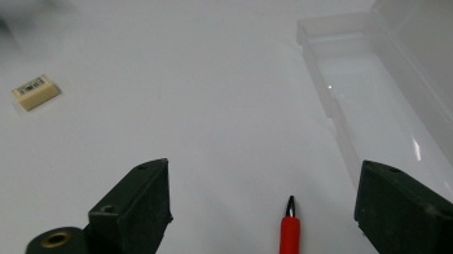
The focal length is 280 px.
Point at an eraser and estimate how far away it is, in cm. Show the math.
Position in the image: (36, 92)
Endpoints: (30, 81), (42, 103)
Size in pixels = √((42 − 30)² + (103 − 81)²) = 25 px
True size ≈ 2.4 cm
Distance = focal length × true size / size in pixels = 280 × 2.4 / 25 = 26.9 cm
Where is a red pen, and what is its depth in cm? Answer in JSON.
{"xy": [289, 249], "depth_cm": 15.6}
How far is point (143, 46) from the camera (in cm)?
31.0
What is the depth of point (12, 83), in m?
0.287
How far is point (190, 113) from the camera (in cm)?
23.9
